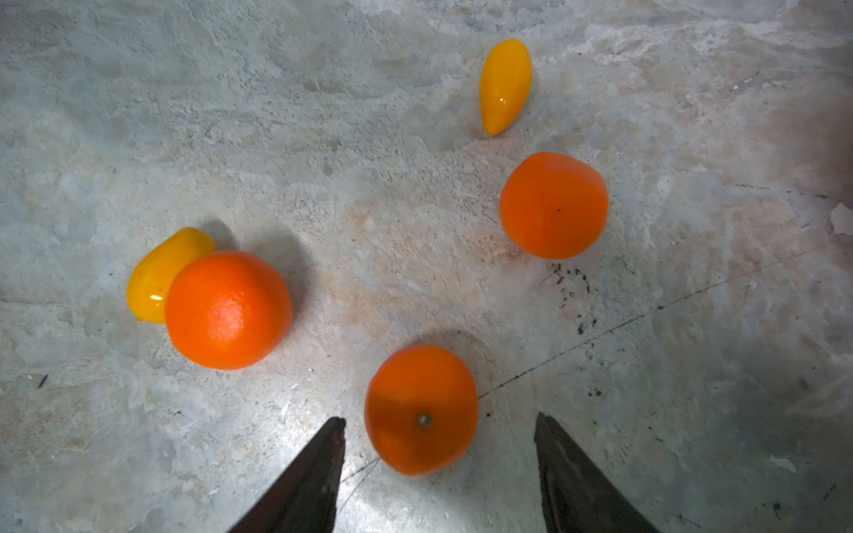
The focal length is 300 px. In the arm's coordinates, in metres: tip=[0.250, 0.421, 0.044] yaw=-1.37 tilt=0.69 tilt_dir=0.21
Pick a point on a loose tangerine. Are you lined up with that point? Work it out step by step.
Loose tangerine: pixel (423, 411)
Where the gripper would land if lowered straight down: (435, 426)
Offset right in the picture ≈ -0.004 m
Offset up in the picture ≈ 0.005 m
Picture right, in the arm's axes = (cos(yaw), sin(yaw)) = (cos(-1.37), sin(-1.37)) = (0.199, -0.980)
Picture up, in the arm's axes = (-sin(yaw), cos(yaw)) = (0.980, 0.199)
Move = offset right × picture right + offset up × picture up = -0.004 × (0.199, -0.980) + 0.005 × (0.980, 0.199) = (0.004, 0.005) m
Target = tip + move = (0.250, 0.421) + (0.004, 0.005) = (0.254, 0.426) m
Length of the move = √(0.004² + 0.005²) = 0.006 m
Lined up (within 0.02 m)? 0.006 < 0.02, so yes
